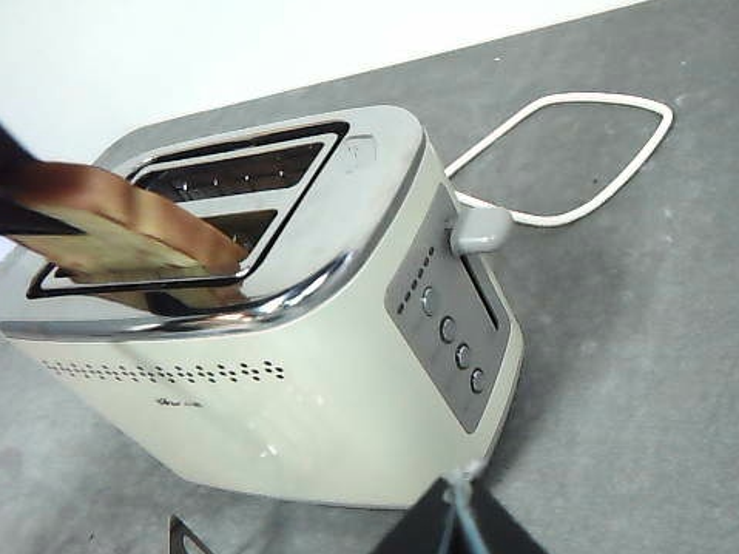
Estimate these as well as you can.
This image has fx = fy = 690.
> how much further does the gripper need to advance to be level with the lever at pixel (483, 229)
219 millimeters.
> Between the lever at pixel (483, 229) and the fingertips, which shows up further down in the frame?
The fingertips.
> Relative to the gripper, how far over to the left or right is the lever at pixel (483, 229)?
Right by 8 millimeters.
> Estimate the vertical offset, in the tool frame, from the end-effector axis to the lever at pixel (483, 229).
Up by 8 millimeters.
